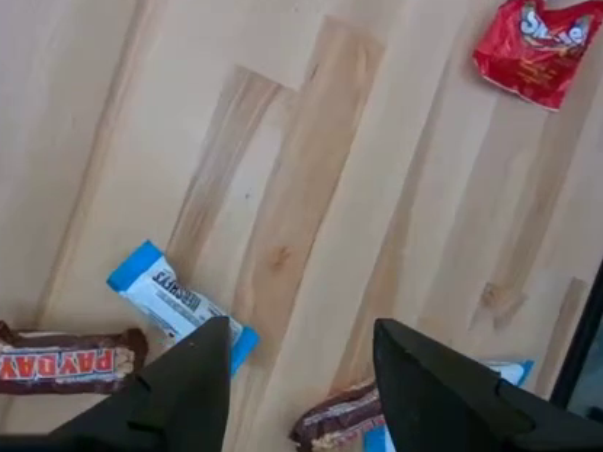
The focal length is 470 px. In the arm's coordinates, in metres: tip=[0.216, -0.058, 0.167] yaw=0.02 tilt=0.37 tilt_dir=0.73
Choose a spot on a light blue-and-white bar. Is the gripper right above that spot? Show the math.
Light blue-and-white bar: at (182, 301)
Going straight down, the gripper lands at: (195, 257)
Error right in the picture: about -0.010 m
Error up in the picture: about -0.022 m
Picture right, in the arm's axes = (cos(yaw), sin(yaw)) = (cos(0.02), sin(0.02)) = (1.000, 0.020)
Picture up, in the arm's axes = (-sin(yaw), cos(yaw)) = (-0.020, 1.000)
Move = error right * picture right + error up * picture up = -0.010 * (1.000, 0.020) + (-0.022) * (-0.020, 1.000) = (-0.010, -0.022) m
Target = tip + move = (0.216, -0.058) + (-0.010, -0.022) = (0.206, -0.080) m
Length of the move = sqrt((-0.010)^2 + (-0.022)^2) = 0.024 m
Lined up (within 0.02 m)? 0.024 >= 0.02, so no
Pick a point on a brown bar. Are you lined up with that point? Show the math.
Brown bar: at (47, 355)
Going straight down, the gripper lands at: (195, 257)
Error right in the picture: about -0.080 m
Error up in the picture: about -0.045 m
Picture right, in the arm's axes = (cos(yaw), sin(yaw)) = (cos(0.02), sin(0.02)) = (1.000, 0.020)
Picture up, in the arm's axes = (-sin(yaw), cos(yaw)) = (-0.020, 1.000)
Move = error right * picture right + error up * picture up = -0.080 * (1.000, 0.020) + (-0.045) * (-0.020, 1.000) = (-0.079, -0.047) m
Target = tip + move = (0.216, -0.058) + (-0.079, -0.047) = (0.137, -0.105) m
Length of the move = sqrt((-0.079)^2 + (-0.047)^2) = 0.092 m
Lined up (within 0.02 m)? 0.092 >= 0.02, so no
